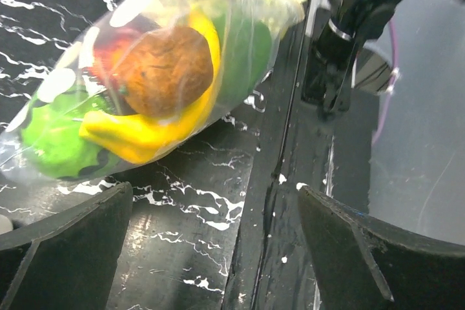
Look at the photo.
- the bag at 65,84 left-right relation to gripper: left
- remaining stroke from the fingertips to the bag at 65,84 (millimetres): 77
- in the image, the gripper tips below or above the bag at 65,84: below
